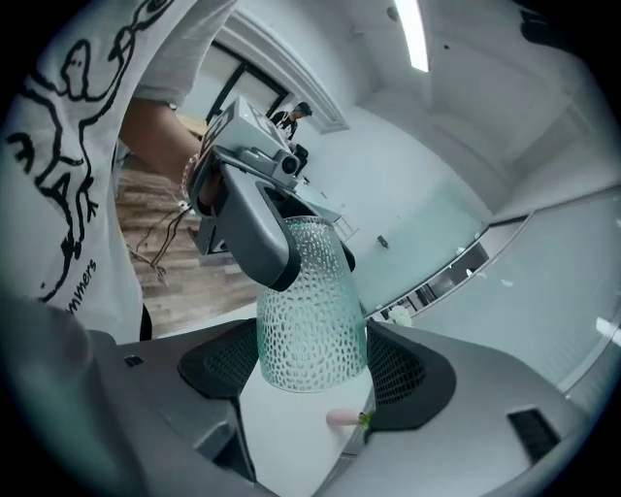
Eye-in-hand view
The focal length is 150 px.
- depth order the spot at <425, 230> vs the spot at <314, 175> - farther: the spot at <314, 175>
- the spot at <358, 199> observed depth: 7.2 feet
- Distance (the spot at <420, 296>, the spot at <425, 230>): 3.2 feet
